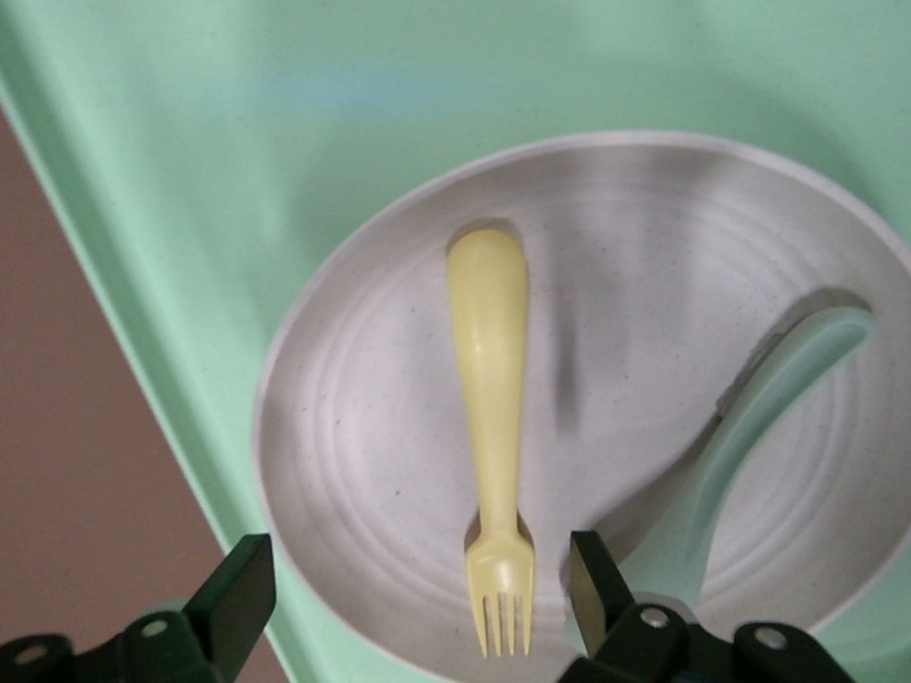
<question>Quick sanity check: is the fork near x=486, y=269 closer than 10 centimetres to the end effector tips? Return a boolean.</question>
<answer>true</answer>
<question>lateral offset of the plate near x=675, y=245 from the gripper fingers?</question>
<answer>right 7.2 centimetres</answer>
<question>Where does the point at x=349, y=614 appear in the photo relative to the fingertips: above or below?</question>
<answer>below</answer>
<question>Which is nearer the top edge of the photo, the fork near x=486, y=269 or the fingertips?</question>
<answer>the fork near x=486, y=269</answer>
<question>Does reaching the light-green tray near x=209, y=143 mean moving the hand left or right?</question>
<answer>left</answer>
